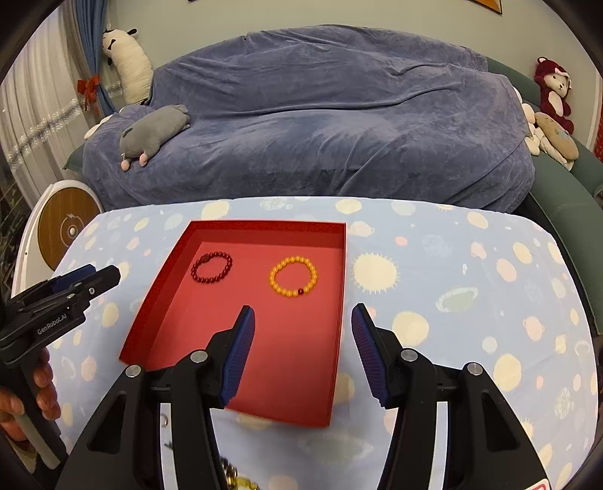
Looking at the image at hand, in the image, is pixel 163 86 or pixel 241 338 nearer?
pixel 241 338

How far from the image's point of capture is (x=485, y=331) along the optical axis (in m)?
0.222

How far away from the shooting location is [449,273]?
28.8cm

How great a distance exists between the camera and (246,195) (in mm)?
874

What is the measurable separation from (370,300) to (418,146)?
2.275ft

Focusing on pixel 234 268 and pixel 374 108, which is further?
pixel 374 108

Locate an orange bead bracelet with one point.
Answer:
[293,276]

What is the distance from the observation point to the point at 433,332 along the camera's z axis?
23.7 cm

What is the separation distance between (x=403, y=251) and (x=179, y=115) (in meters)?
1.280

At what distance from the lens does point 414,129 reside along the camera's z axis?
0.744 m

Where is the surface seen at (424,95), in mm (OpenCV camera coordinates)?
(578, -751, 814)

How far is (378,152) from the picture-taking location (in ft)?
2.369

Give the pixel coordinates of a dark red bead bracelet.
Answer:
(211, 267)

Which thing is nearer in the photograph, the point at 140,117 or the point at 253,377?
the point at 253,377

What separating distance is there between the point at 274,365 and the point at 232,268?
0.157 meters

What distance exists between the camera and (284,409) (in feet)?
0.658

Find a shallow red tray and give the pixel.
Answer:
(340,287)

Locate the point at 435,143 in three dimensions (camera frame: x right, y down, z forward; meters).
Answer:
(0.490, -0.408, 0.693)

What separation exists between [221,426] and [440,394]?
0.748ft

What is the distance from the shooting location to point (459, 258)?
303mm
